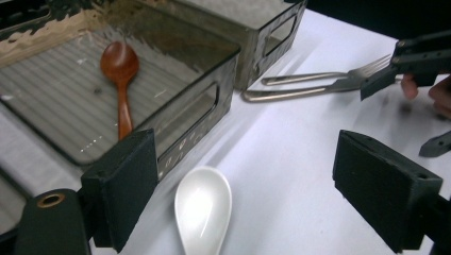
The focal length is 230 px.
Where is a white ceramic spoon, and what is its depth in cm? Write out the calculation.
Location: (202, 209)
Edges: (174, 210), (231, 210)
Size in the image = 231 − 174 = 57 px
Actual size ≈ 4.1 cm
Distance = focal length × actual size ÷ size in the image = 230 × 4.1 ÷ 57 = 16.5 cm
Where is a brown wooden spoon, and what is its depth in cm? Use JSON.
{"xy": [121, 80], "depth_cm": 25.2}
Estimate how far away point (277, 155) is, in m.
0.223
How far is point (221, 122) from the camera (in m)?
0.242
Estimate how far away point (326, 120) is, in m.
0.261
